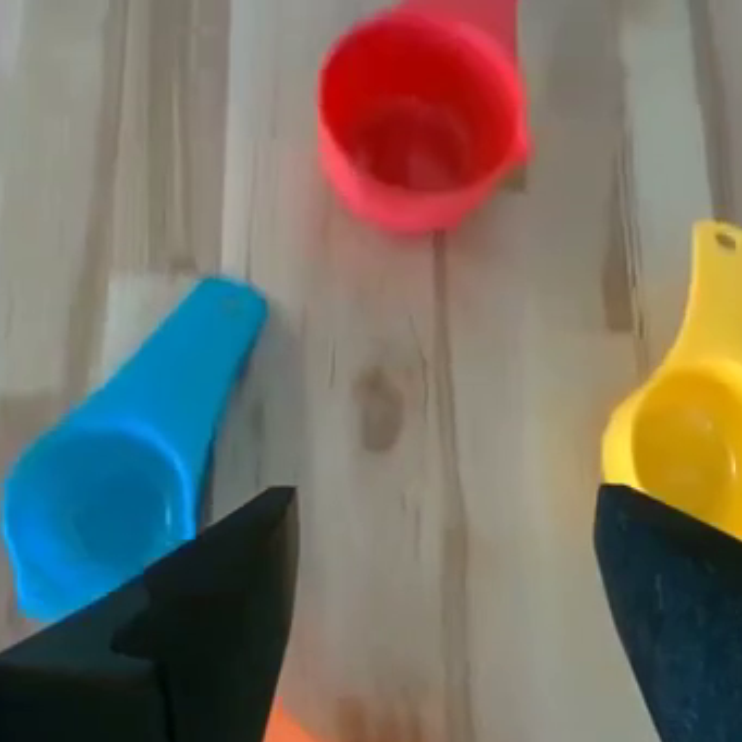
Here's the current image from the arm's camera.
If the blue cup at (99, 508) is towed to the right on screen, is it being pulled toward the red cup at (423, 112)? -> yes
Is the blue cup at (99, 508) closer to the image's left edge than to its right edge? -> yes
Taking the top-left corner as the origin, which would have the minimum y pixel coordinate, the red cup at (423, 112) or the blue cup at (99, 508)? -> the red cup
